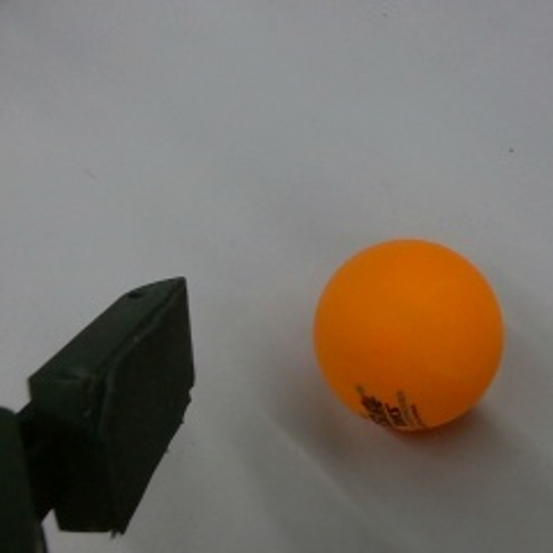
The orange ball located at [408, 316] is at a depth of 9.2 centimetres.
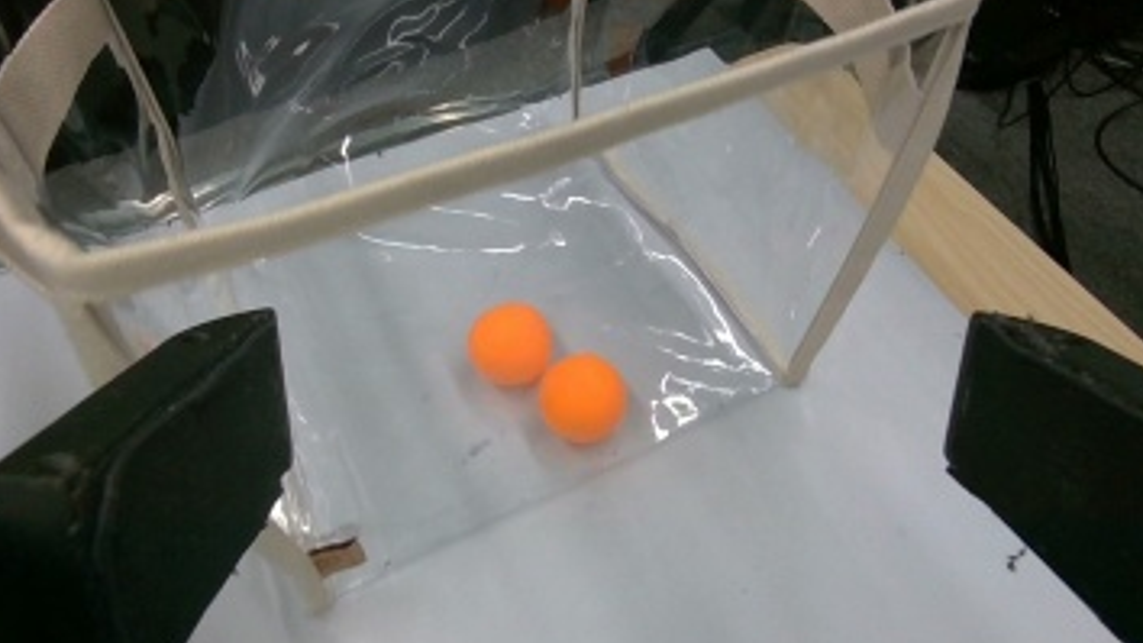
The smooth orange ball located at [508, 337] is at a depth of 33.2 centimetres.
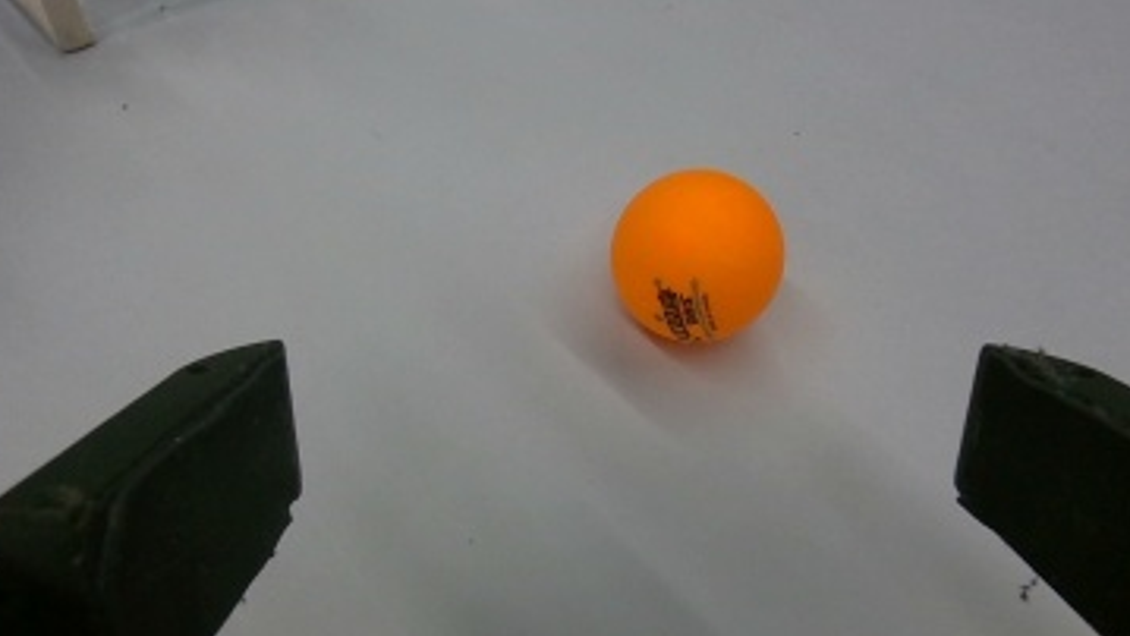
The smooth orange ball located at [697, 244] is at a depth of 14.4 centimetres.
